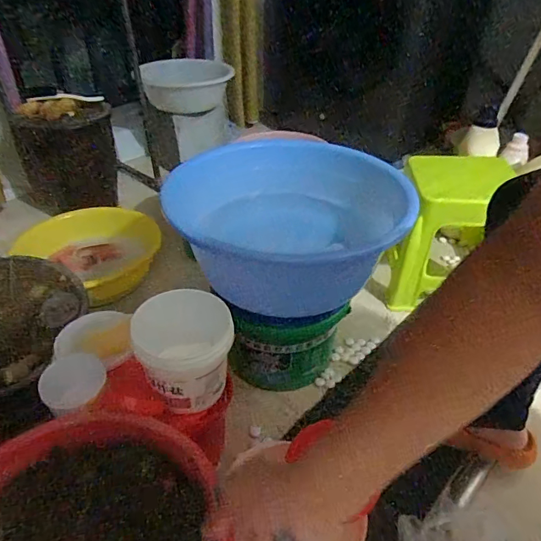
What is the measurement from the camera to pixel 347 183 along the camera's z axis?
905 mm

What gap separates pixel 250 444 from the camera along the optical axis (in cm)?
76.6

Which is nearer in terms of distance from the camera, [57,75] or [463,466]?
[463,466]

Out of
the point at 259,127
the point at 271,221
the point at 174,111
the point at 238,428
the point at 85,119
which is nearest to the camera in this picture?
the point at 238,428

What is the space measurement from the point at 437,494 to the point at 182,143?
1.470m

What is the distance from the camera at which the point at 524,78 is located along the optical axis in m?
1.257

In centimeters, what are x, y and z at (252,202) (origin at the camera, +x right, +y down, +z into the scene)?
(-3.6, -13.9, 90.6)

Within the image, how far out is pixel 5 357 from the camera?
0.688 m

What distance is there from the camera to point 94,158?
1478 millimetres

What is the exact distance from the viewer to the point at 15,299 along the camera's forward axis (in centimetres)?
79.2

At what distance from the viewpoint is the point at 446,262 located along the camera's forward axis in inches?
48.84

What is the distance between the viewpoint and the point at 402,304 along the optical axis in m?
1.048

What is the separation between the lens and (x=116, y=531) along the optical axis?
448mm

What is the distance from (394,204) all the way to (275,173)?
27.3 centimetres

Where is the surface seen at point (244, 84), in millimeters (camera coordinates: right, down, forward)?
(-100, -714, 1698)

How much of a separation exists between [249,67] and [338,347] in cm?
116.3

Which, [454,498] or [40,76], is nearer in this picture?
[454,498]

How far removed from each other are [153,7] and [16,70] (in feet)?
1.537

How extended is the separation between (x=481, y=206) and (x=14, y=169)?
1.379m

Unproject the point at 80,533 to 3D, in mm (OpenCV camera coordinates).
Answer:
(-197, 273, 447)

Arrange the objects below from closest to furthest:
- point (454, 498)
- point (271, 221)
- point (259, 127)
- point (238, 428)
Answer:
point (454, 498) < point (238, 428) < point (271, 221) < point (259, 127)

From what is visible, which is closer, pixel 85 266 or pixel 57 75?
pixel 85 266

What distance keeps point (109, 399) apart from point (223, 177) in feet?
1.632
